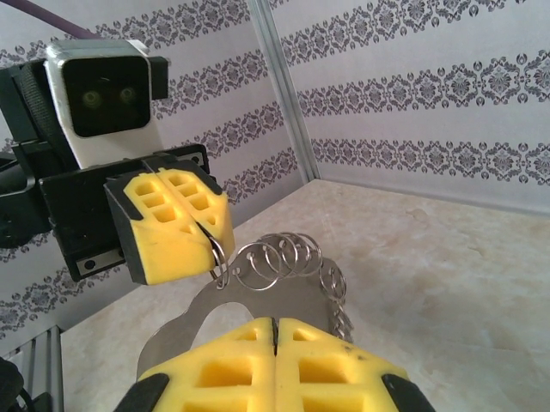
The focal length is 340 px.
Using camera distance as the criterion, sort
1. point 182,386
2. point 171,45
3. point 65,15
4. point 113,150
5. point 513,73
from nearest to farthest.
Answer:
point 182,386 → point 113,150 → point 513,73 → point 65,15 → point 171,45

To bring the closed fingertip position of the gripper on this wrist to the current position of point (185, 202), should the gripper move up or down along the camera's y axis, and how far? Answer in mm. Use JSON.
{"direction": "up", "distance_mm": 39}

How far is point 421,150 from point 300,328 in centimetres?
67.5

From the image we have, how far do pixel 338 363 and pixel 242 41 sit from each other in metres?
0.881

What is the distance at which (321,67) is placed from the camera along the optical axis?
0.779m

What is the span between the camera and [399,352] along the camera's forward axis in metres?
0.394

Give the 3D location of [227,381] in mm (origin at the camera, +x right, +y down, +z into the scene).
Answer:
(-10, 37, 72)

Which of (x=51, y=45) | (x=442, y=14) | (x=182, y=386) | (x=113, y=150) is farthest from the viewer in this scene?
(x=442, y=14)

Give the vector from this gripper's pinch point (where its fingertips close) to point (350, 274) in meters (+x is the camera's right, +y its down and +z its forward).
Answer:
(0.121, 0.069, 0.454)

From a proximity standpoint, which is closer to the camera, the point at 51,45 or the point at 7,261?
the point at 51,45

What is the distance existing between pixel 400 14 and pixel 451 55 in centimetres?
11.6

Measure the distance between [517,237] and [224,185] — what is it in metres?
0.626

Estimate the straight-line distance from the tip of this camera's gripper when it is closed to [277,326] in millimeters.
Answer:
10

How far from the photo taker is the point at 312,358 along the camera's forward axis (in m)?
0.071

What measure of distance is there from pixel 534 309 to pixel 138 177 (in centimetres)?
44.5

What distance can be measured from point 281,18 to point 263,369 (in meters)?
0.884

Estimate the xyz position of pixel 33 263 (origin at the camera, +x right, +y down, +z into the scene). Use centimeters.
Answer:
(-48.0, 10.7, 66.6)

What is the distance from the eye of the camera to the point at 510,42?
472mm

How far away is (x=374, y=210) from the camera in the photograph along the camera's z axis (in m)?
0.699

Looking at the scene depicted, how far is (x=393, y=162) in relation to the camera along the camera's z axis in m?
0.749

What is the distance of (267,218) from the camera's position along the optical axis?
2.748 feet

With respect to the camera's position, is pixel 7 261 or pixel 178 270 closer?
pixel 178 270

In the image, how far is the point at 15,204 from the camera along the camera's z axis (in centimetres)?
24.0

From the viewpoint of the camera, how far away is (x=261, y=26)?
0.828m

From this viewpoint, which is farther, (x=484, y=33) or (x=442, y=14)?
(x=442, y=14)

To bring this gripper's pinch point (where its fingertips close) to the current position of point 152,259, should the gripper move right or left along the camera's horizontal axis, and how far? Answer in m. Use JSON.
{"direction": "left", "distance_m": 0.057}

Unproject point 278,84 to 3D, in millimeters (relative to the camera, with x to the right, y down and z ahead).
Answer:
(7, -329, 888)
